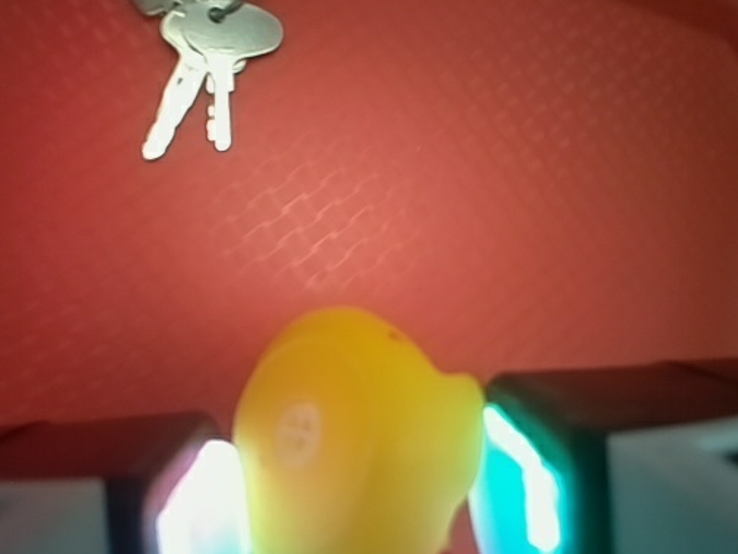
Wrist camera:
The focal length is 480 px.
[request] In three-dimensional space, how far apart are the red tray @ [526, 181] and the spot at pixel [170, 133]? Report lengths in centimetres. Round it. Leave out the unit.
[reply] 13
[request] What's the range from the camera to the red tray @ [526, 181]? Report lengths in centimetres. Round it. Leave out the unit.
[reply] 18
[request] is the spot at pixel [570, 296] closer than 10 centimeters to the camera
(yes/no)
[reply] no
[request] Estimate the true distance between the spot at pixel [722, 297] and the spot at pixel [570, 296]. Report lengths in centimetres. Round it. Leave out the unit.
[reply] 7
[request] what is distance of the spot at pixel [170, 133] to the camera
Report lengths in centimetres. Round it. Leave out the unit.
[reply] 15
[request] So which is further, the spot at pixel [53, 274] or the spot at pixel [512, 46]?
[reply] spot at pixel [512, 46]
[request] Work out how far the spot at pixel [722, 297] is from the camera's viewpoint. Report lengths in centimetres. Round it. Leave out the unit.
[reply] 20
[request] Report the depth value at the spot at pixel [465, 306]. Report lengths in centimetres. Round it. Leave out the unit.
[reply] 18
